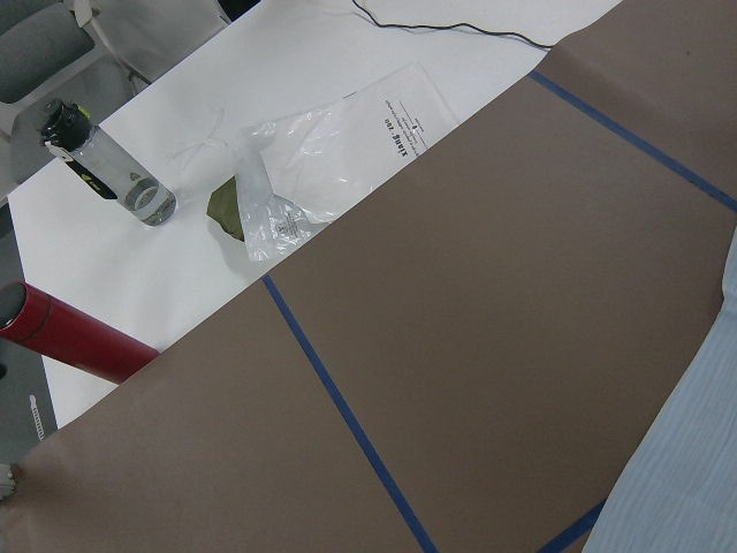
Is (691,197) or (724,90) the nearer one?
(691,197)

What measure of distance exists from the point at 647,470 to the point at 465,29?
0.716 metres

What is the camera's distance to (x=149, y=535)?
0.537 meters

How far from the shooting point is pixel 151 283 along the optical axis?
2.764 feet

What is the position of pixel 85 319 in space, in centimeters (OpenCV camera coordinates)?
(-33.9, 4.8, 64.0)

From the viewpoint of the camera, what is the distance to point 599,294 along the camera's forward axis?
0.493 metres

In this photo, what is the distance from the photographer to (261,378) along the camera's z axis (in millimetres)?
575

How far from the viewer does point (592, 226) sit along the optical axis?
0.526 m

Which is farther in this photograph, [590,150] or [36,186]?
[36,186]

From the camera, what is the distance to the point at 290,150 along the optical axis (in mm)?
864

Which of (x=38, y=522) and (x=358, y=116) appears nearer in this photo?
(x=38, y=522)

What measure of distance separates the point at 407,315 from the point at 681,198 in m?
0.284

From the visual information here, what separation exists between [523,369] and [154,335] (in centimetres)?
54.9

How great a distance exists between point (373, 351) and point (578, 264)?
0.217m

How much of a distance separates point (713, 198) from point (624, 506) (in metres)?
0.292

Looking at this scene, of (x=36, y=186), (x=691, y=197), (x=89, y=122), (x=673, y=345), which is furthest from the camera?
(x=36, y=186)

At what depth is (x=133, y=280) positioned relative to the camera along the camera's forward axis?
0.861 meters

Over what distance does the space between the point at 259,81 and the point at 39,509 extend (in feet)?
2.478

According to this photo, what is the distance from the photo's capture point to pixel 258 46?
1.039 metres

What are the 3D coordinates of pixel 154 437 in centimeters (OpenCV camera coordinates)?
(-23.5, 17.3, 58.7)

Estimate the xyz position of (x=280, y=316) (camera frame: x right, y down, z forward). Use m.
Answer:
(-0.100, 0.041, 0.603)

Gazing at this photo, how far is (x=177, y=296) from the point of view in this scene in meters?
0.812

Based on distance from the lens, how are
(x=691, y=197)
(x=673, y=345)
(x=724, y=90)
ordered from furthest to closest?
1. (x=724, y=90)
2. (x=691, y=197)
3. (x=673, y=345)
